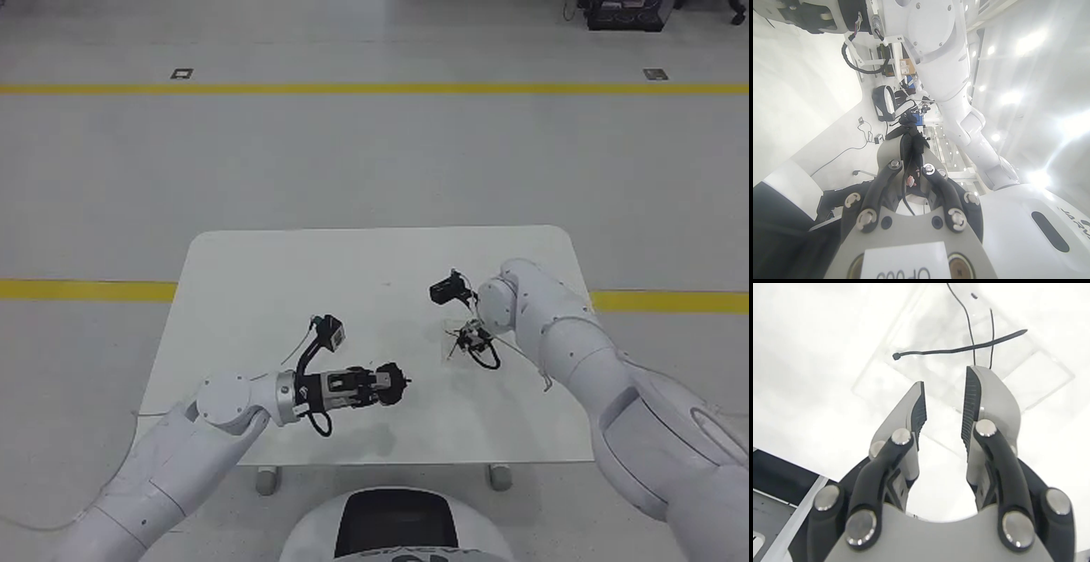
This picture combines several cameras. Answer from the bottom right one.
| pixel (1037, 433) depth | 7.2 inches |
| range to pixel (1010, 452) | 3.1 inches |
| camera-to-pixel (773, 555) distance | 19.2 inches |
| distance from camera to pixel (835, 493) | 3.1 inches |
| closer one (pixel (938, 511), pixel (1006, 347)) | Pixel (1006, 347) |
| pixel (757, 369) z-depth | 7.6 inches |
